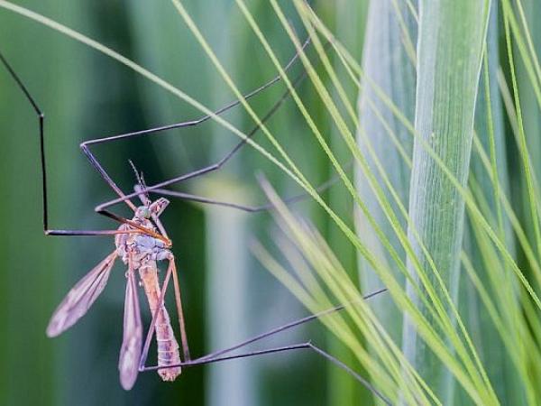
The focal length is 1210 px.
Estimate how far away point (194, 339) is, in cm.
13.9
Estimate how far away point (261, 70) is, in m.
0.13
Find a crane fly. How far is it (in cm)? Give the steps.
Position in the image: (146, 272)
Opposite edges: (124, 388), (141, 195)
Apparent span = √((141 − 124)² + (388 − 195)²) = 194 px
Actual span ≈ 2.0 cm
Depth = focal length × actual span ÷ apparent span = 1210 × 2.0 ÷ 194 = 12.5 cm
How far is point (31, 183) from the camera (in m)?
0.14
